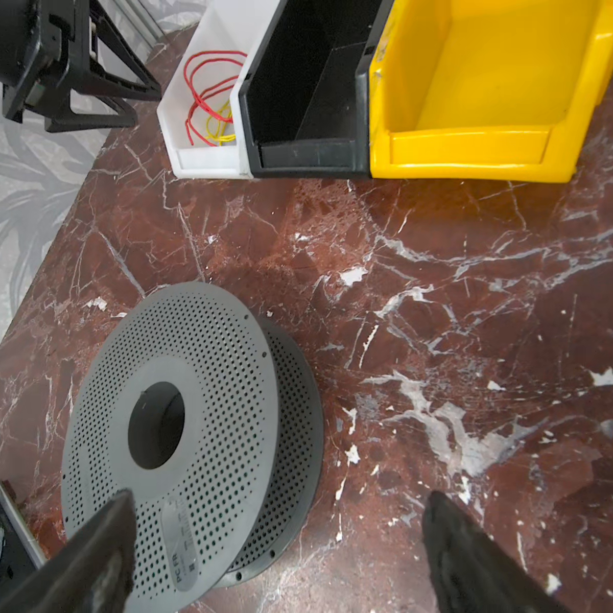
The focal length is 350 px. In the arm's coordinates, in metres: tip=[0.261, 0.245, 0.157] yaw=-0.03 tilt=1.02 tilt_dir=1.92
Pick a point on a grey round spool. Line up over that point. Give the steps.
Grey round spool: at (292, 488)
Where the gripper would land: (397, 493)
Offset right in the picture ≈ -0.071 m
Offset up in the picture ≈ 0.003 m
Picture right, in the arm's axes = (cos(yaw), sin(yaw)) = (cos(-0.03), sin(-0.03)) = (1.000, -0.030)
Picture up, in the arm's axes = (-sin(yaw), cos(yaw)) = (0.030, 1.000)
Move = offset right * picture right + offset up * picture up = -0.071 * (1.000, -0.030) + 0.003 * (0.030, 1.000) = (-0.071, 0.005) m
Goal = tip + move = (0.261, 0.245) + (-0.071, 0.005) = (0.190, 0.250) m
Distance to move = sqrt((-0.071)^2 + 0.005^2) = 0.071 m
Lined up before moving (within 0.02 m)? 0.071 >= 0.02, so no
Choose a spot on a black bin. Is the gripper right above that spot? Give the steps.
Black bin: at (305, 84)
Where the gripper would land: (397, 493)
Offset right in the picture ≈ -0.031 m
Offset up in the picture ≈ 0.352 m
Picture right, in the arm's axes = (cos(yaw), sin(yaw)) = (cos(-0.03), sin(-0.03)) = (1.000, -0.030)
Picture up, in the arm's axes = (-sin(yaw), cos(yaw)) = (0.030, 1.000)
Move = offset right * picture right + offset up * picture up = -0.031 * (1.000, -0.030) + 0.352 * (0.030, 1.000) = (-0.020, 0.353) m
Goal = tip + move = (0.261, 0.245) + (-0.020, 0.353) = (0.241, 0.598) m
Distance to move = sqrt((-0.020)^2 + 0.353^2) = 0.354 m
Lined up (within 0.02 m)? 0.354 >= 0.02, so no
